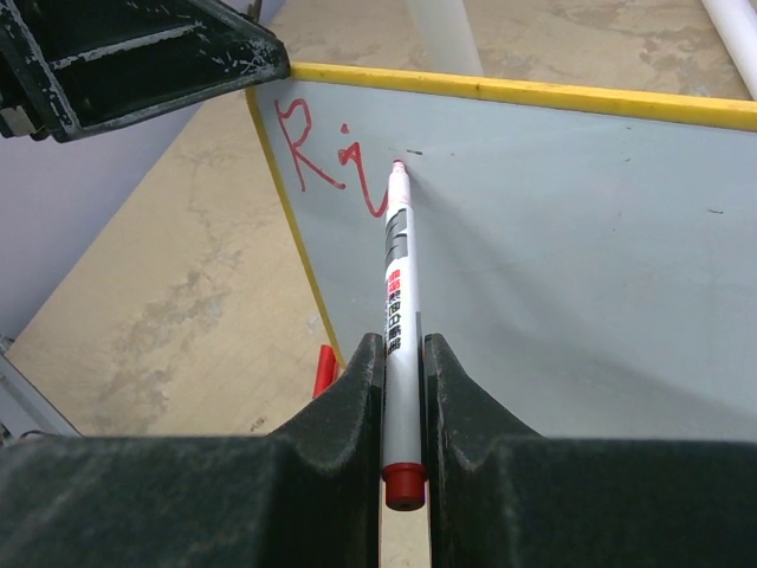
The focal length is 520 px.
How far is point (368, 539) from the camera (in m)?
0.086
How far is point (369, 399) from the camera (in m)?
0.102
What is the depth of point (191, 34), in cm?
18.4
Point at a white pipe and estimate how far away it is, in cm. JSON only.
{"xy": [448, 50], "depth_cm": 24.7}
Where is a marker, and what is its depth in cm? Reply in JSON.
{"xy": [403, 472], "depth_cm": 10.5}
